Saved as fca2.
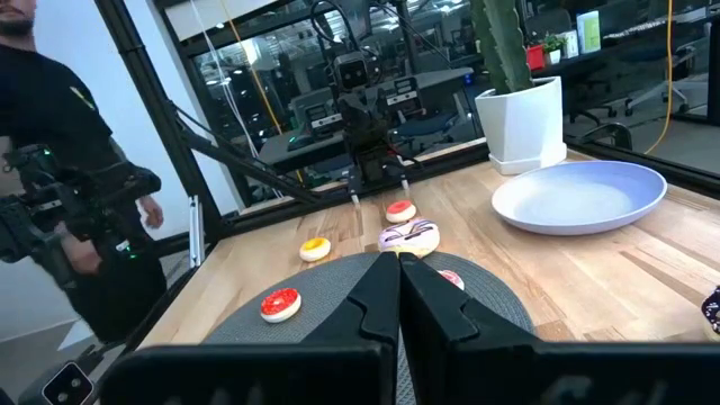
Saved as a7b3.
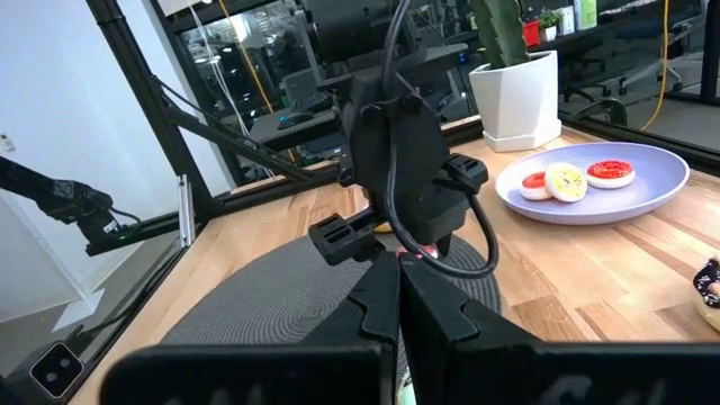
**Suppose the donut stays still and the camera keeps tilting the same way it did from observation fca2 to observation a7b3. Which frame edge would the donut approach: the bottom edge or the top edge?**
the top edge

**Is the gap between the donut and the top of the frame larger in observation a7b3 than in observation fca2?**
no

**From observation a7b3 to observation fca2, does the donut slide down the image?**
yes

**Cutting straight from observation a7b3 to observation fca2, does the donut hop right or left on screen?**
left

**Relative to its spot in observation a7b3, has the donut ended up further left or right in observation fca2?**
left

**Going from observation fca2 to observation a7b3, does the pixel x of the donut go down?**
no

